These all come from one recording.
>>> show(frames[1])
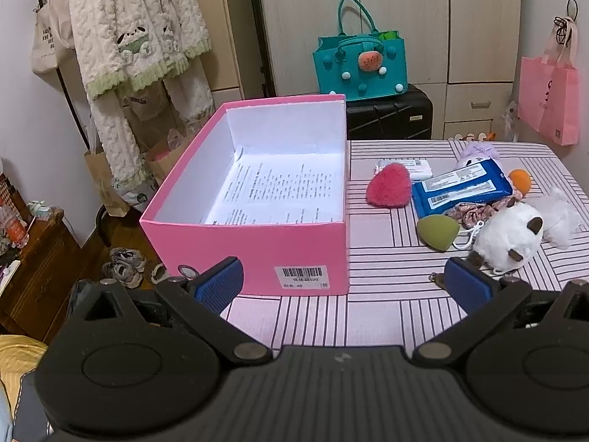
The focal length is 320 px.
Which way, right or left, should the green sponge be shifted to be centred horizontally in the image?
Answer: left
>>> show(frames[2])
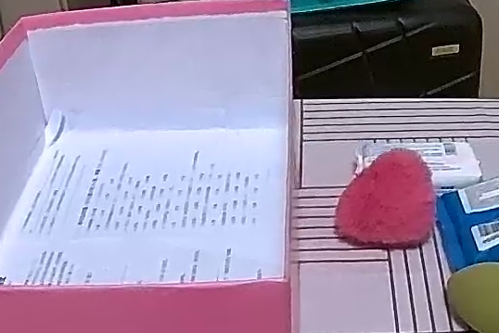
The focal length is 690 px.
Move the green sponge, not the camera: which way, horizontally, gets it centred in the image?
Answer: left
